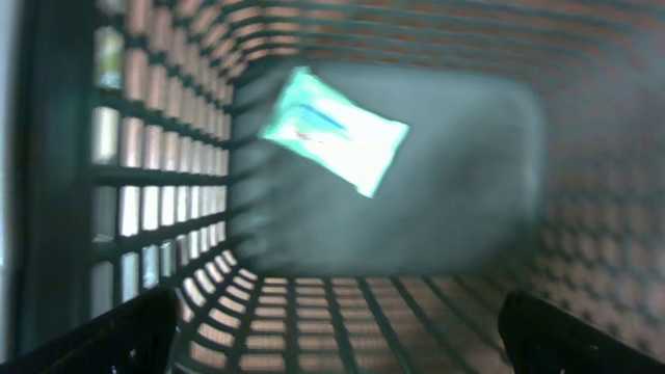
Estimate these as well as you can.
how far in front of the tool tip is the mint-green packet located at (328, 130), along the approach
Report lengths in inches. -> 10.7 in
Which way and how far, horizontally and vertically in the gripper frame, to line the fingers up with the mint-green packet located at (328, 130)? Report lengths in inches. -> left: 0.2 in and down: 1.2 in
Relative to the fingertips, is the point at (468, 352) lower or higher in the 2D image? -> lower
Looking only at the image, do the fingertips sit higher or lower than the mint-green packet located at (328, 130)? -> lower
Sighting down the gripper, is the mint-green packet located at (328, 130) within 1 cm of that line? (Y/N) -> N
